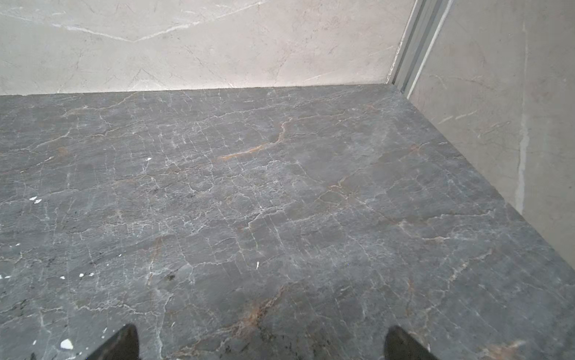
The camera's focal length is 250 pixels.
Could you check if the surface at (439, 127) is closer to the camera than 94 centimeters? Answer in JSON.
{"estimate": true}
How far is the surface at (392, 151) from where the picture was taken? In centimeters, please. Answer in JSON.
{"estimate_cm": 31.9}
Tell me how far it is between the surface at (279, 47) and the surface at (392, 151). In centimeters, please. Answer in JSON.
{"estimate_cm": 22.6}
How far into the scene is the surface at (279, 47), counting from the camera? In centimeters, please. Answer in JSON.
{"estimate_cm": 39.4}
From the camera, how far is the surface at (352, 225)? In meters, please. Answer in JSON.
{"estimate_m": 0.234}
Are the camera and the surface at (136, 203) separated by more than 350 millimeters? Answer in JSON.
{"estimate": false}
